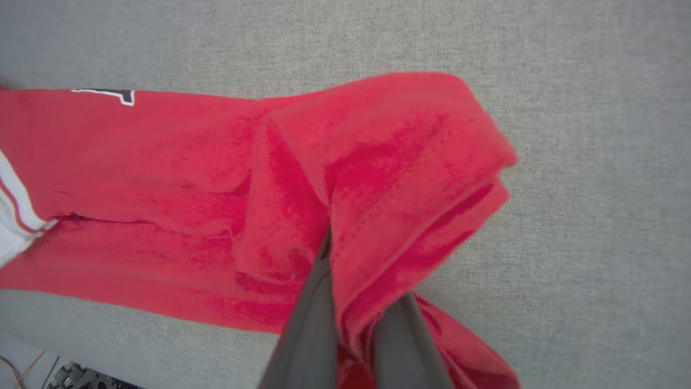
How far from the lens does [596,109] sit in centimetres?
11.4

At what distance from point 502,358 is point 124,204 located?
9.06 inches

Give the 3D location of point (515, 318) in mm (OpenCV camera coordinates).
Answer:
(80, 59, 122)

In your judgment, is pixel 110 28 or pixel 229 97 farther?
pixel 110 28

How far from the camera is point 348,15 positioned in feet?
0.456

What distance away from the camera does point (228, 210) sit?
0.495 ft

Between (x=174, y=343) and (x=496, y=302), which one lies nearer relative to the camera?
(x=496, y=302)

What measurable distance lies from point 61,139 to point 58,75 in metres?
0.060

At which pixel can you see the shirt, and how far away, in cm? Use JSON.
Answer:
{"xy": [189, 178], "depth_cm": 15.1}

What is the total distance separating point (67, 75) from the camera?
18.8cm

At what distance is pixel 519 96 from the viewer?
0.121 metres

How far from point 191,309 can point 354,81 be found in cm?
16.4

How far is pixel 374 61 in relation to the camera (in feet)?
0.443

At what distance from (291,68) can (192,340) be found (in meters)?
0.178

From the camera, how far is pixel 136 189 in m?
0.162

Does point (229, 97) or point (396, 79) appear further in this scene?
point (229, 97)

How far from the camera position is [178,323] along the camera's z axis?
6.62 inches

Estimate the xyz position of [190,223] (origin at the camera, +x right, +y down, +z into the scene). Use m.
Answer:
(-0.090, 0.019, 0.155)
